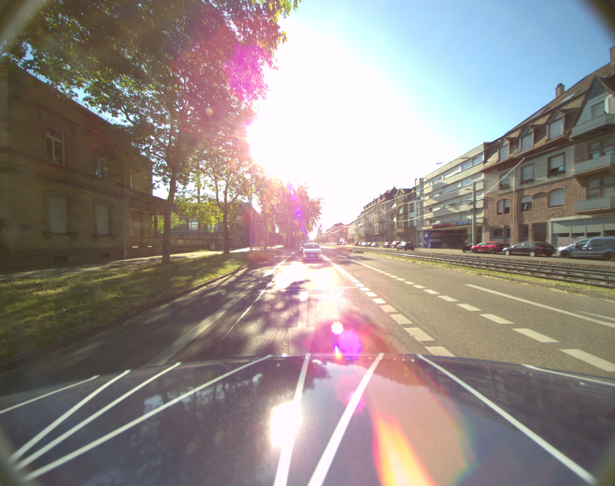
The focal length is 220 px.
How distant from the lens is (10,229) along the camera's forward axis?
10111mm

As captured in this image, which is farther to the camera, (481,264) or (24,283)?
(481,264)

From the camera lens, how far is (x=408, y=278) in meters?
8.97

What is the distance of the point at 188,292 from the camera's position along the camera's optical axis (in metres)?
7.28

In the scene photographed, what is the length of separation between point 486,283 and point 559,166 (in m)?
26.8

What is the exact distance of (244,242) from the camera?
162ft

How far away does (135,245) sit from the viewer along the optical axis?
17659mm

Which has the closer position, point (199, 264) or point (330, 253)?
point (199, 264)

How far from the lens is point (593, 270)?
11099 mm

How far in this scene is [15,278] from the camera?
877 centimetres

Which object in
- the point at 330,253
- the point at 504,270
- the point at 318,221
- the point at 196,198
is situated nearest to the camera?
the point at 504,270

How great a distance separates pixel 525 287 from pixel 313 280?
719cm

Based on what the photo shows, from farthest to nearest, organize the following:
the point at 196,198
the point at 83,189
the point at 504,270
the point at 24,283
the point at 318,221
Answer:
the point at 318,221 → the point at 196,198 → the point at 83,189 → the point at 504,270 → the point at 24,283

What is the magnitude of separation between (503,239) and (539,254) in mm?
9830

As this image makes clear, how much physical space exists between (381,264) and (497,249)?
2009cm

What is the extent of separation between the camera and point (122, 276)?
9310 millimetres

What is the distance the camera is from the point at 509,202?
28.4 metres

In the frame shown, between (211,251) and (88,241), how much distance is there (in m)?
15.2

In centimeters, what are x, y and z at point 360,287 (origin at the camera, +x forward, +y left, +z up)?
(774, -187, -150)

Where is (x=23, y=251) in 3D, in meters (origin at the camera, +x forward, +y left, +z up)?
(10.54, 13.93, -0.29)

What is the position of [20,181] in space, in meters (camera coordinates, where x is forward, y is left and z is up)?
(10.45, 13.96, 3.07)

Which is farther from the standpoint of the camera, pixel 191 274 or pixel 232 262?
pixel 232 262

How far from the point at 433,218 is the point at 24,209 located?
5325 centimetres
